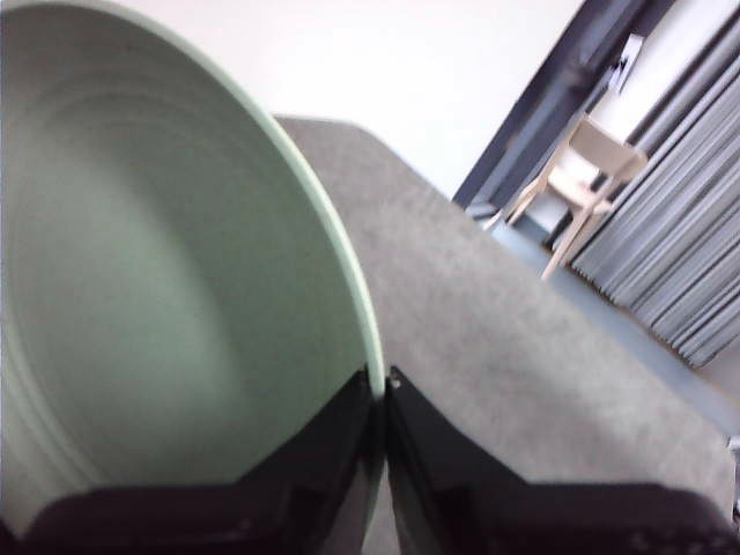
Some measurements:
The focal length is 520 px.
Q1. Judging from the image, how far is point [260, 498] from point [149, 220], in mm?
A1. Around 135 mm, point to point.

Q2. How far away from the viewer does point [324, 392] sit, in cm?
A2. It's 15.5 cm away.

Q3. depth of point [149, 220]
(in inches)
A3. That's 6.6 in.

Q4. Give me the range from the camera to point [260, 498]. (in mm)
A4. The camera is 56 mm from point [260, 498].

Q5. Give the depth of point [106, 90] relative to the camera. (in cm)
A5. 15.0 cm, roughly.

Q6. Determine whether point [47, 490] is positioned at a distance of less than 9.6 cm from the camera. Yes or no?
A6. no

